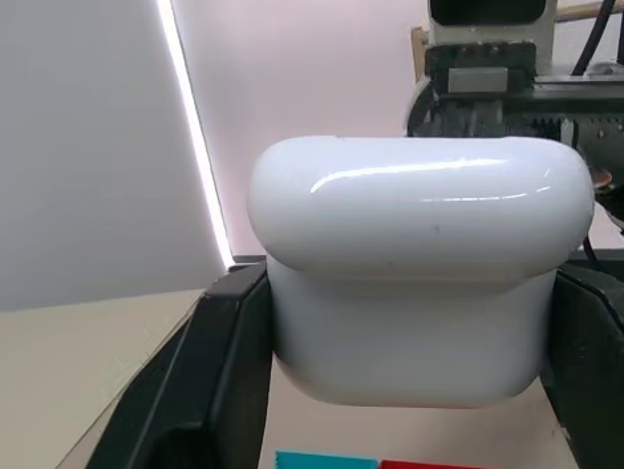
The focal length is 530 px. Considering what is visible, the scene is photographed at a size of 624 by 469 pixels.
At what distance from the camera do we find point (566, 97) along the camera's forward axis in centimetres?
14.8

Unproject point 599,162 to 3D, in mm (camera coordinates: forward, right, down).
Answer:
(269, 155, -39)

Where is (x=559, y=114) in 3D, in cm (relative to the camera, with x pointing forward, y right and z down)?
(15.2, 7.4, -3.6)

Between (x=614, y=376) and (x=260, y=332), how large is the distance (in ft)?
0.176

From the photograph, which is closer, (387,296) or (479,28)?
(387,296)

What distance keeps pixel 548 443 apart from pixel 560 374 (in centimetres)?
29.4

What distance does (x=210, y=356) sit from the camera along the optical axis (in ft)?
0.226

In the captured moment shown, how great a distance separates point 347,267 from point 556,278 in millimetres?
37

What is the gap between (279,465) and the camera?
0.332m

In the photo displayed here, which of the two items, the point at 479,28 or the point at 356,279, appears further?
the point at 479,28

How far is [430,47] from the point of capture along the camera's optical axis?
0.548 ft

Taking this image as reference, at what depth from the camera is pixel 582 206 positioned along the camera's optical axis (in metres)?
0.071

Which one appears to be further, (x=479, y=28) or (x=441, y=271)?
(x=479, y=28)

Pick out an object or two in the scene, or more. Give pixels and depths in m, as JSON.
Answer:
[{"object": "case", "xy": [424, 266], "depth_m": 0.075}]

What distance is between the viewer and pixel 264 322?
9.0cm

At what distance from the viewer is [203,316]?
0.255 feet

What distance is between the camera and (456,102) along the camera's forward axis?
16.0 cm

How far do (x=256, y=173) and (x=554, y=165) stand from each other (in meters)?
0.044
